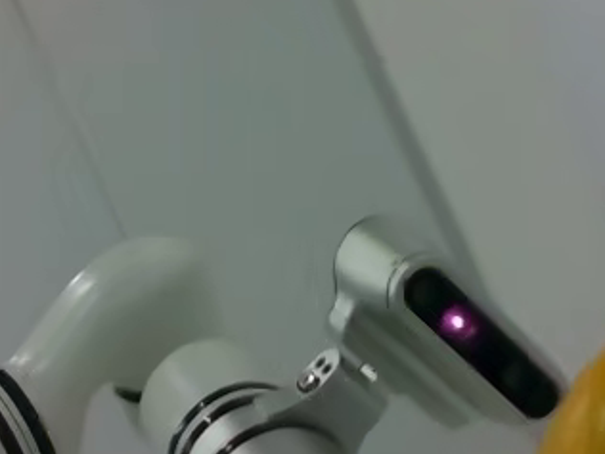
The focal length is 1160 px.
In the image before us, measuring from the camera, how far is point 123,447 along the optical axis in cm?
141.8

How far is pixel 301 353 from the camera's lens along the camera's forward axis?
1.416m

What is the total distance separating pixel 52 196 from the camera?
1.418 metres

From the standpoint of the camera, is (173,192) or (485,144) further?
(173,192)

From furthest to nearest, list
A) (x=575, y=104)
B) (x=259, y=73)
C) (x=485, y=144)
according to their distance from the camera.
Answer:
(x=259, y=73) → (x=485, y=144) → (x=575, y=104)

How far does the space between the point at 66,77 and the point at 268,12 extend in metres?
0.259

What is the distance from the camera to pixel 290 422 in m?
0.472

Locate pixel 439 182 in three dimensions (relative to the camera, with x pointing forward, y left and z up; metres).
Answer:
(1.372, -0.162, 0.052)

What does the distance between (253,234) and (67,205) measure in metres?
0.230

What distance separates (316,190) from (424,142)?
14.6cm

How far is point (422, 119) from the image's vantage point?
1.334 meters

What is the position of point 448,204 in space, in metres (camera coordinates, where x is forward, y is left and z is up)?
(1.373, -0.173, 0.027)

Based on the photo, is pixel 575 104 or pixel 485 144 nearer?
pixel 575 104

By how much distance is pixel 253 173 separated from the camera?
1415mm

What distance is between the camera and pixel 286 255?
1416 mm

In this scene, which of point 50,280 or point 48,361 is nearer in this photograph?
point 48,361

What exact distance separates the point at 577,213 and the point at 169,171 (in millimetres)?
562

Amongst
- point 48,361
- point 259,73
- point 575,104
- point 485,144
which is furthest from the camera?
point 259,73

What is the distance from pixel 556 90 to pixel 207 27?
22.43 inches

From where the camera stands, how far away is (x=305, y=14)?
141.3 cm

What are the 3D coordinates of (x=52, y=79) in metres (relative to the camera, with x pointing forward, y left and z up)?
(1.419, 0.303, 0.179)

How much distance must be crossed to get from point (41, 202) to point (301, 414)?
1.002m

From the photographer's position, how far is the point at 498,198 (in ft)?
3.966
